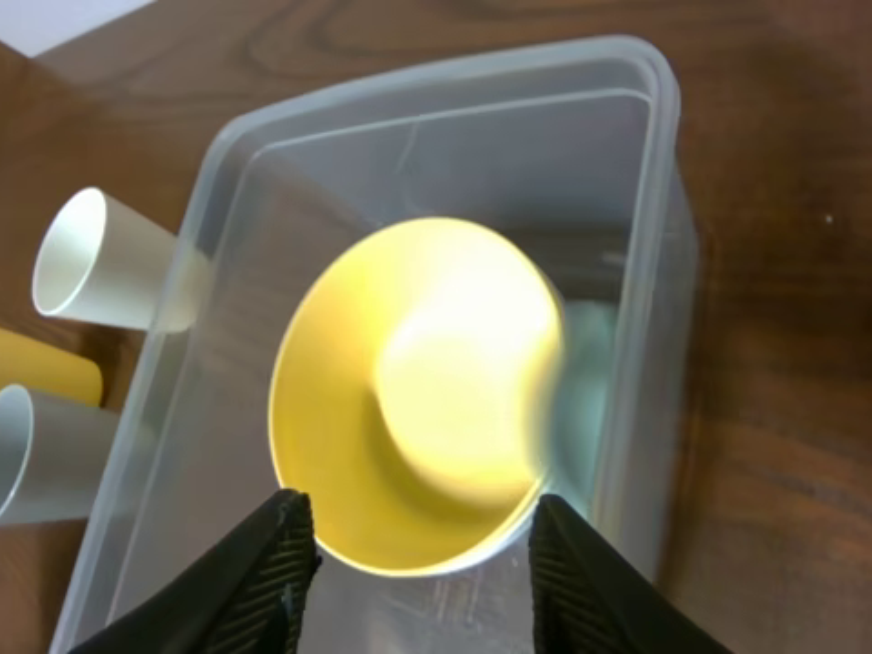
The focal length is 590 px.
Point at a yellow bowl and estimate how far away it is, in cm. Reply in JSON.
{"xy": [416, 362], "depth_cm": 22.2}
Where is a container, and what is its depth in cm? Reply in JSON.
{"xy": [515, 138], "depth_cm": 17.8}
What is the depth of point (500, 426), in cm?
19.8
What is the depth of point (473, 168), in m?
0.20
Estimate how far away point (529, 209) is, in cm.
23.2
